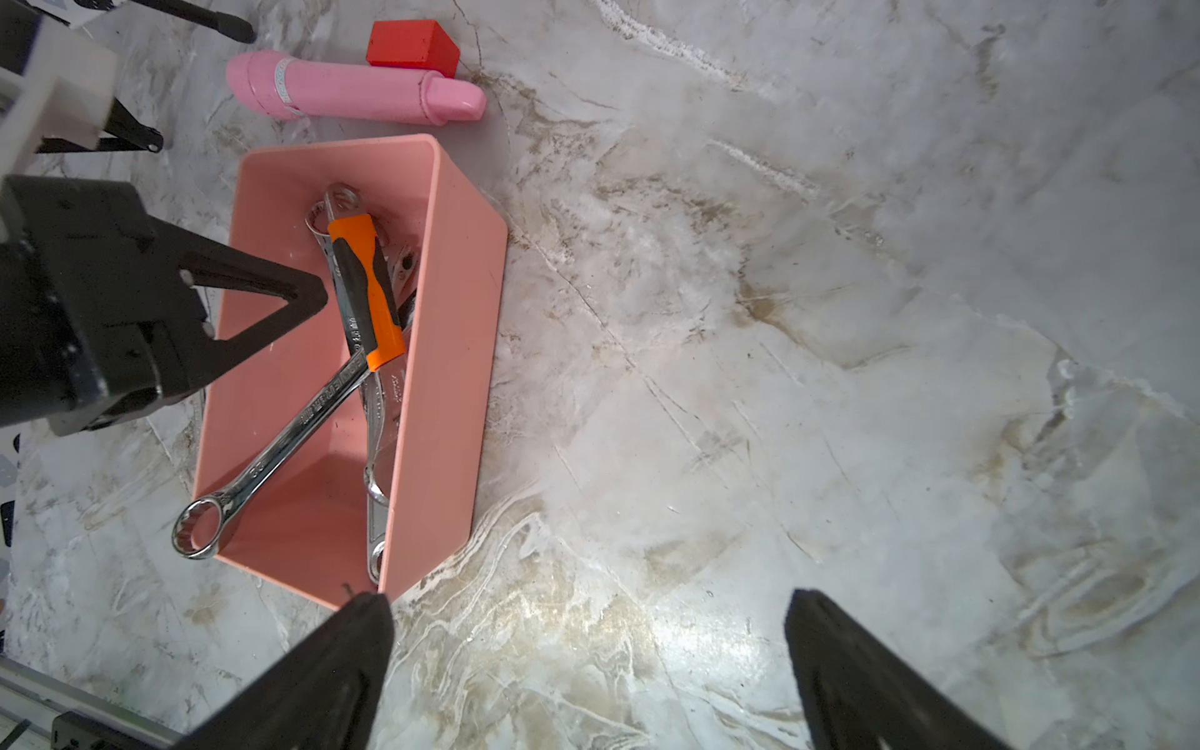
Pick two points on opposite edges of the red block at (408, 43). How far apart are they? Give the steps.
Physical size ≈ 6.4 cm
Edge pixels: (370, 37), (460, 51)
Size in the image = √((460 − 370)² + (51 − 37)²) = 91 px
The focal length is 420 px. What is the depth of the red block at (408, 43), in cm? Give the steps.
Distance = focal length × physical size ÷ size in the image = 420 × 6.4 ÷ 91 = 29.5 cm
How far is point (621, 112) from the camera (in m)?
0.27
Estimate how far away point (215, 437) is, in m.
0.26
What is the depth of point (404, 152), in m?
0.23
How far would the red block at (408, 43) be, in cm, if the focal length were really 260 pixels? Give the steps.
Distance = focal length × physical size ÷ size in the image = 260 × 6.4 ÷ 91 = 18.3 cm
